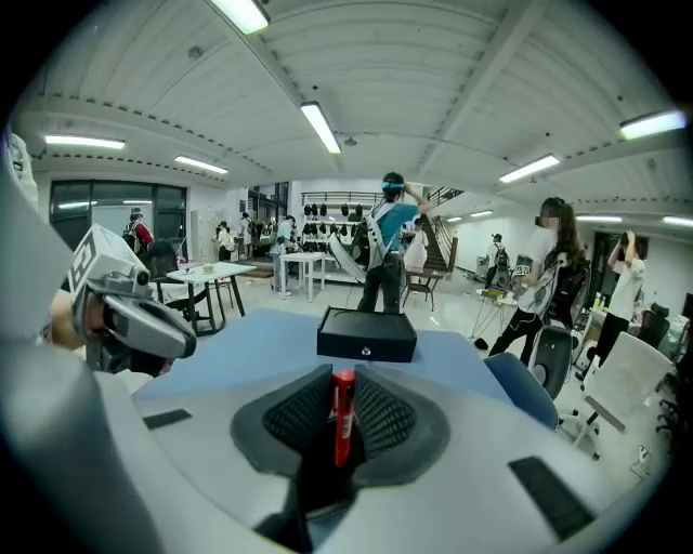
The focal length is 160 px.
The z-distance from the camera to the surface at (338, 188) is 4.16 m.
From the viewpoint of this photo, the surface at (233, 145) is 2.09 m away.
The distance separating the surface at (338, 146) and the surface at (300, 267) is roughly 2.40 m.
